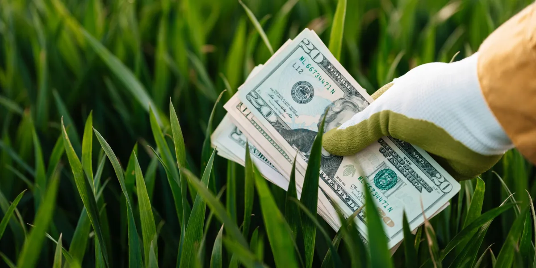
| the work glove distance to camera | 0.37 m |
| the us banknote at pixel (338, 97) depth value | 0.47 m |
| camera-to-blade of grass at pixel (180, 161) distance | 0.40 m |
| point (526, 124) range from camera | 0.36 m |
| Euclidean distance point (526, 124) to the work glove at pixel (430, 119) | 0.05 m |
